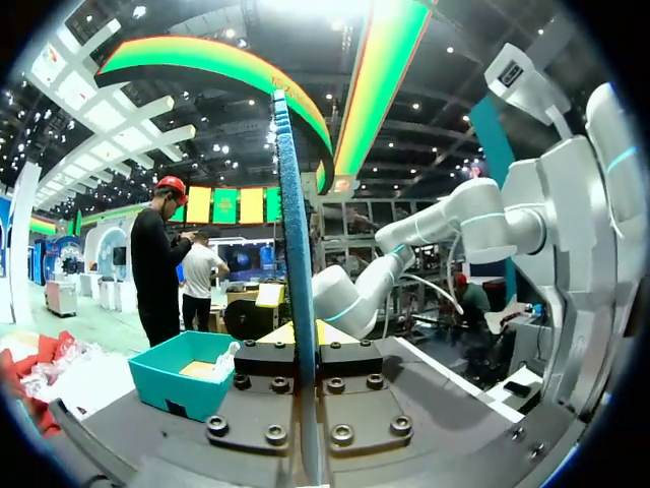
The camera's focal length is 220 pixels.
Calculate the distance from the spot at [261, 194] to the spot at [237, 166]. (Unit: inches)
50.2
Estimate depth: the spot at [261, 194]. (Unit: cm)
625.4
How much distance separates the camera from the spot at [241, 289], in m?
3.285
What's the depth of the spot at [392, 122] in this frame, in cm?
461.6
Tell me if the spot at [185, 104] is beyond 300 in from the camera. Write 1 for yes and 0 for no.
0
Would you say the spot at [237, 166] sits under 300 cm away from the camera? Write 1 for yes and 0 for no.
0
